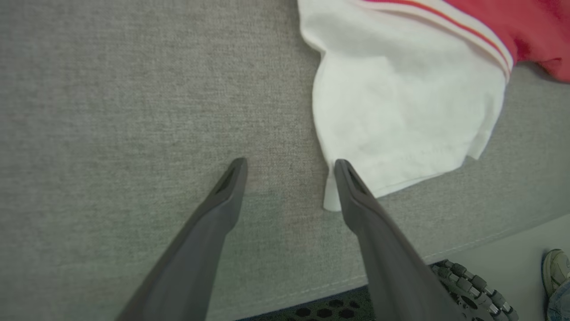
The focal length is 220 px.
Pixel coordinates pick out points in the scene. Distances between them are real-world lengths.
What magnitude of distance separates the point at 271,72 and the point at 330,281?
11.8 centimetres

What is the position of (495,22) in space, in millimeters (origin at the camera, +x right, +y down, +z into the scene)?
(139, -86, 136)

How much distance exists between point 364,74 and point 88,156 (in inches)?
5.43

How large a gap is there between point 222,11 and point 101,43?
0.055 metres

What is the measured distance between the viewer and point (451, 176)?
0.145 m

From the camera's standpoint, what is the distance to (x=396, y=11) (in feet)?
0.381

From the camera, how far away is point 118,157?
90 millimetres

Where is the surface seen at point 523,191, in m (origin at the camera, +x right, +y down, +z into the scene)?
(0.194, 0.032, 0.168)

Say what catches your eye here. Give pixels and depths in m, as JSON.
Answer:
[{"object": "short white sleeves", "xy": [401, 103], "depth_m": 0.129}]

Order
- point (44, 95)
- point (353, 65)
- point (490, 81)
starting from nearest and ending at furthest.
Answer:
point (44, 95), point (353, 65), point (490, 81)

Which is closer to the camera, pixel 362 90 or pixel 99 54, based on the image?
pixel 99 54

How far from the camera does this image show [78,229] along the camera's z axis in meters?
0.086

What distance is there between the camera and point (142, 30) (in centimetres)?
9.4

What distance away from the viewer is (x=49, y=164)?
0.083 m

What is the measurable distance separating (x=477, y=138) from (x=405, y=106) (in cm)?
6.5

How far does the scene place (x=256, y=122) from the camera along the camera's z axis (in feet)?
0.349

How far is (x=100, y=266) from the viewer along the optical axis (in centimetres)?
8.9

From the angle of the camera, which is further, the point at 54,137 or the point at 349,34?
the point at 349,34
